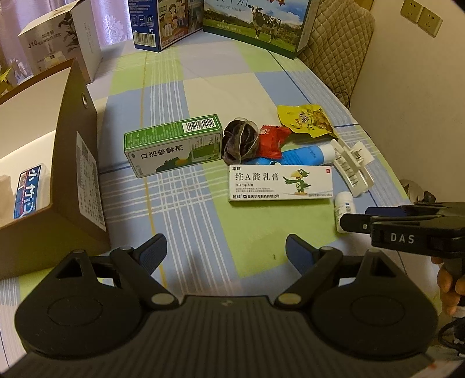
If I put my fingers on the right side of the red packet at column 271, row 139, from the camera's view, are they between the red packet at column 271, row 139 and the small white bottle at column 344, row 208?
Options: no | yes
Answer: yes
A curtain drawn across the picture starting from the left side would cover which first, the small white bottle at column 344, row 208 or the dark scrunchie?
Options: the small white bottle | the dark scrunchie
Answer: the dark scrunchie
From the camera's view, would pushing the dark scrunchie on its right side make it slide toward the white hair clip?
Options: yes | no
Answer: no
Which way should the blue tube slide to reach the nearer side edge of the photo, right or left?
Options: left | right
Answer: right
